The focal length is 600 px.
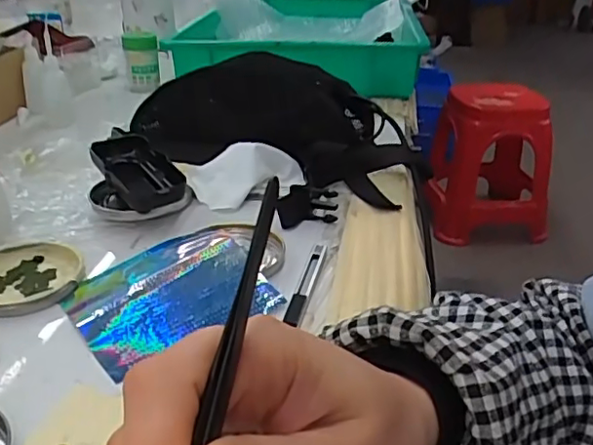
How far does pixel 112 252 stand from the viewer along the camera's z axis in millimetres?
475

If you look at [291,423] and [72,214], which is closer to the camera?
[291,423]

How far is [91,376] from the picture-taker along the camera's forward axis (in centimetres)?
34.2

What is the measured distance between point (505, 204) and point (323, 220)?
179.5 centimetres

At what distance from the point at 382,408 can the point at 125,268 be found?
0.29 metres

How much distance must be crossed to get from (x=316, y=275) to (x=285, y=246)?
0.143ft

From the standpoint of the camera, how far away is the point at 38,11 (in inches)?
51.38

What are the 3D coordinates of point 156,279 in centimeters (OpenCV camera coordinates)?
(-9.7, 4.0, 41.3)

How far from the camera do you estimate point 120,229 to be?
49.1cm

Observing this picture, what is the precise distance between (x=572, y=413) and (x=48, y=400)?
0.28 m

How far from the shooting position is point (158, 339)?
0.37 m

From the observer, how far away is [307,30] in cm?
129.2

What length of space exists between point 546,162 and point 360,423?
6.564ft

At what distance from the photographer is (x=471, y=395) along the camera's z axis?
0.731ft

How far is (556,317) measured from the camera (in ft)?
1.14

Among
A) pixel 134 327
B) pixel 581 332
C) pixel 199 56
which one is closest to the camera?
pixel 581 332

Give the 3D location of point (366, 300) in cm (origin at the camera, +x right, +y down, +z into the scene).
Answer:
(4.8, 5.3, 40.6)

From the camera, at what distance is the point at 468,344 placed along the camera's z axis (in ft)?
0.82

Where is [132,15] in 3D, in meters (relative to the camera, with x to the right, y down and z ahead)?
(-0.324, -0.408, 1.174)

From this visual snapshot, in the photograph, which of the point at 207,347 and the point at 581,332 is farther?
the point at 581,332

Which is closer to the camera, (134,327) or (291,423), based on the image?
(291,423)

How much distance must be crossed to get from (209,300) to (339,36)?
1036 mm

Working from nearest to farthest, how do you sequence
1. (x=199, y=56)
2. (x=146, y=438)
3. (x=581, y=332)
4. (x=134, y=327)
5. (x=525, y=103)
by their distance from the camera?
(x=146, y=438) < (x=581, y=332) < (x=134, y=327) < (x=199, y=56) < (x=525, y=103)
